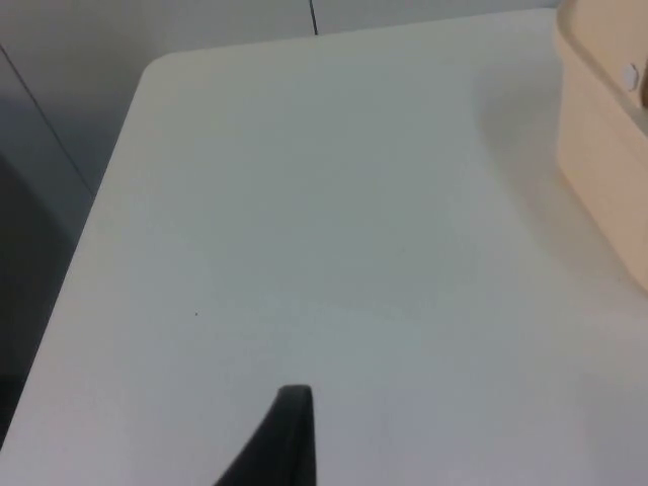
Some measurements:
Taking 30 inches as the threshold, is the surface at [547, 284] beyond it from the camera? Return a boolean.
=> False
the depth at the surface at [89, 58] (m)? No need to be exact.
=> About 0.80 metres from the camera.
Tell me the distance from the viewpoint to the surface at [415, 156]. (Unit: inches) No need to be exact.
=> 23 inches.
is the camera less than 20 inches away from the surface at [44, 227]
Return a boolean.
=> False
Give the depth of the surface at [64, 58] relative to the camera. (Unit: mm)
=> 797 millimetres.
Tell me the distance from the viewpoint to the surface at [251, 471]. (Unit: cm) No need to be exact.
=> I'd say 11 centimetres.
